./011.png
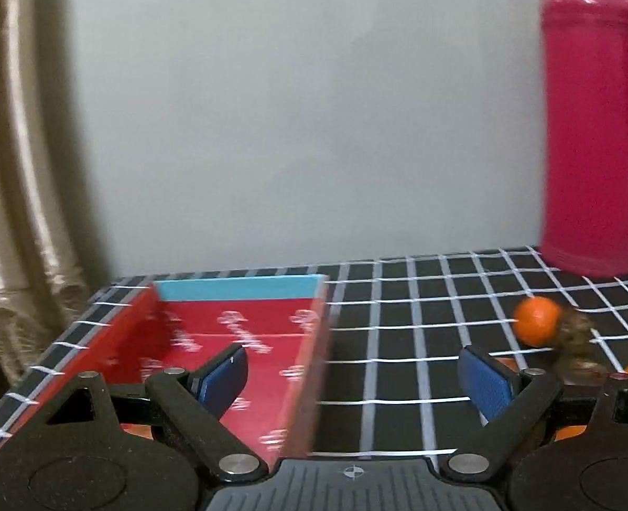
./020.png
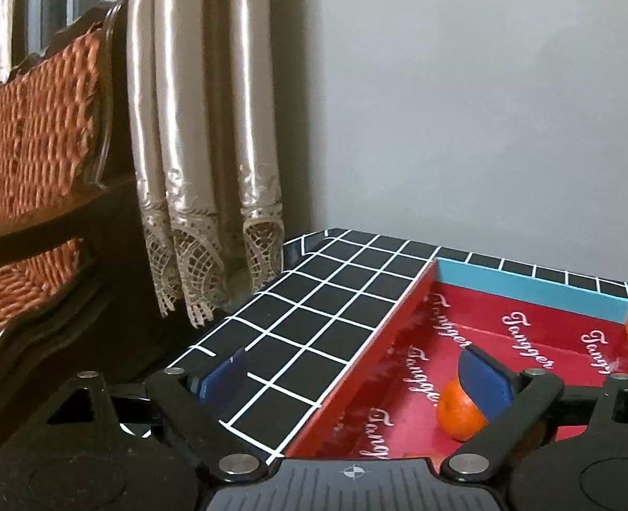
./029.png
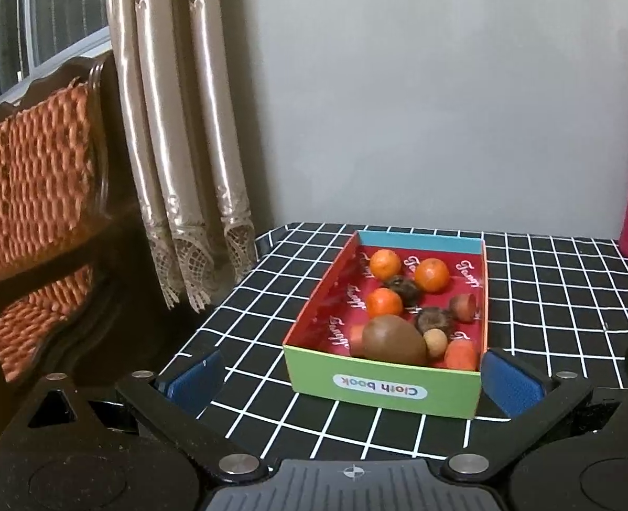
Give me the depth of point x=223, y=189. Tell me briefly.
Looks like 70.2 centimeters.

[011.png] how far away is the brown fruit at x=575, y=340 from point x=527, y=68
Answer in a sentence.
I'd say 34.0 centimeters.

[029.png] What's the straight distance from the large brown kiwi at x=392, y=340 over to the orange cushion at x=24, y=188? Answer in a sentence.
They're about 101.0 centimeters apart.

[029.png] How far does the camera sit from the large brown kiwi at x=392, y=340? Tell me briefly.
Roughly 32.7 centimeters.

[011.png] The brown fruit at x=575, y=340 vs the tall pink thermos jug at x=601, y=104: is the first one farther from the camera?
No

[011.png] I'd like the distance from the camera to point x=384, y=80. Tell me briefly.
Around 43.0 centimeters.

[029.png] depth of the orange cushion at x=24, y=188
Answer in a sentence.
It's roughly 82.1 centimeters from the lens.

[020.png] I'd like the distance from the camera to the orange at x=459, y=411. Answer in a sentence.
The camera is 19.1 centimeters from the orange at x=459, y=411.

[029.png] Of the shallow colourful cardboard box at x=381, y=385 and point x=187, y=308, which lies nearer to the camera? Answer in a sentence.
The shallow colourful cardboard box at x=381, y=385 sits closer.

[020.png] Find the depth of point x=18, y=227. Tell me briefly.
About 41.6 centimeters from the camera.

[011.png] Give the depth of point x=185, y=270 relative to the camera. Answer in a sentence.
It's 57.7 centimeters away.

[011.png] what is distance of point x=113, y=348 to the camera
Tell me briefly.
Maybe 28.5 centimeters.

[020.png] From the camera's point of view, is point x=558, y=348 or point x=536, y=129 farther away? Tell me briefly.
Farther: point x=536, y=129

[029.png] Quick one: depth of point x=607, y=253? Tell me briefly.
48.7 centimeters or so.

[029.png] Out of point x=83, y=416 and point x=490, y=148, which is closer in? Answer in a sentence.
Point x=83, y=416 is the nearer one.

